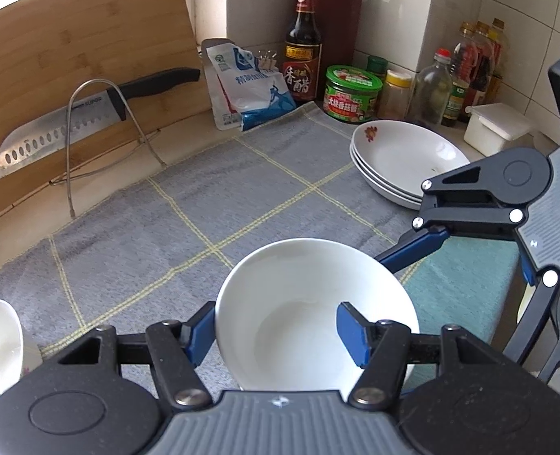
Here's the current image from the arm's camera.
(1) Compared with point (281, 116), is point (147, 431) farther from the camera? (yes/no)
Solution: No
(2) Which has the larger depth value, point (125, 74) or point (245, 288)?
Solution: Point (125, 74)
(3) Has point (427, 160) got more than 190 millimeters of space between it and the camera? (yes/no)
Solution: Yes
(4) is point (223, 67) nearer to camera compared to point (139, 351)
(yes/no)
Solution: No
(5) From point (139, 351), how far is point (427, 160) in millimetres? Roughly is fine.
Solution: Approx. 449 millimeters
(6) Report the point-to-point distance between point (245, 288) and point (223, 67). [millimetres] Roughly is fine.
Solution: Approx. 393 millimeters
